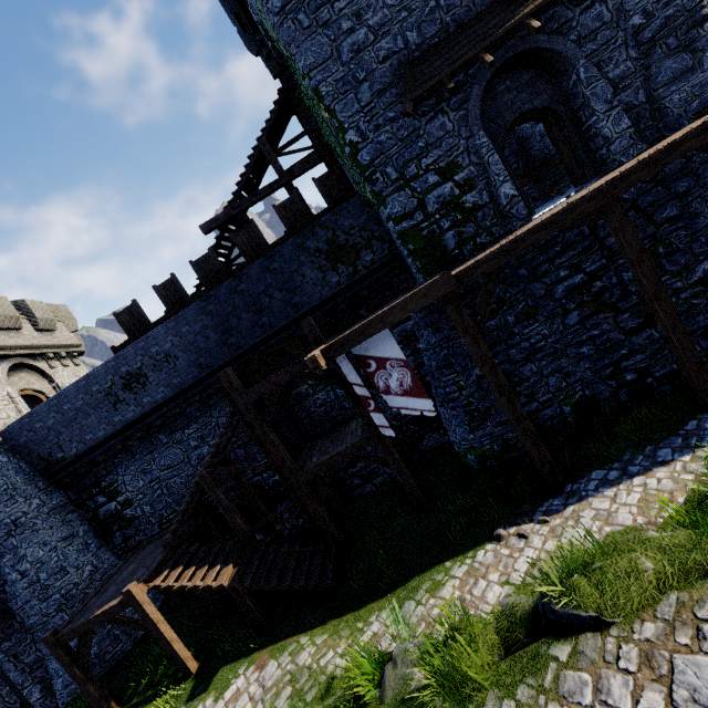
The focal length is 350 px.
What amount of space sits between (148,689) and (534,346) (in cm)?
1546

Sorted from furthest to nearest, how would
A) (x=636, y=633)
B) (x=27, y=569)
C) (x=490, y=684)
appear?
(x=27, y=569), (x=490, y=684), (x=636, y=633)

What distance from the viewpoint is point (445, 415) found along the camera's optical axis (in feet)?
36.4

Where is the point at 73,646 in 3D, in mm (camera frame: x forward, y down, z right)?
(12984, 10732, -10286)

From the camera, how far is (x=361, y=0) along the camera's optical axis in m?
10.0

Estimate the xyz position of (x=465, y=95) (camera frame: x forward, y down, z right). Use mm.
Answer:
(10195, -7439, 3202)

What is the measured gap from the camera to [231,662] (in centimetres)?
971

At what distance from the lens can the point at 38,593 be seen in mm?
12938

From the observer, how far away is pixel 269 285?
1352 centimetres

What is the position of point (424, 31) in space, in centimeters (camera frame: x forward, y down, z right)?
(1002, -912, 199)

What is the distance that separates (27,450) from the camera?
1475 cm

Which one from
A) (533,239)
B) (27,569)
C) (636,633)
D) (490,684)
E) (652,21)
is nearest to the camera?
(636,633)

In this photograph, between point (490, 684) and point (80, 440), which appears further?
point (80, 440)

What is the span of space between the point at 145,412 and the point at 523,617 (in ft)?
46.8

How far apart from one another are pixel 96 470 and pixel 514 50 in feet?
69.9

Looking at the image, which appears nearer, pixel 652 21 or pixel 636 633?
pixel 636 633

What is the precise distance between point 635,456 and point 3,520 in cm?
2054

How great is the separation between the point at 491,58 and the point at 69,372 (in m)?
25.0

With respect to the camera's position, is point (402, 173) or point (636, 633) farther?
point (402, 173)

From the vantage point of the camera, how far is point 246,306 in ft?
44.8

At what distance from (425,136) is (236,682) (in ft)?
51.5

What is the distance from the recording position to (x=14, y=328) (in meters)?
17.8

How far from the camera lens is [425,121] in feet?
34.2
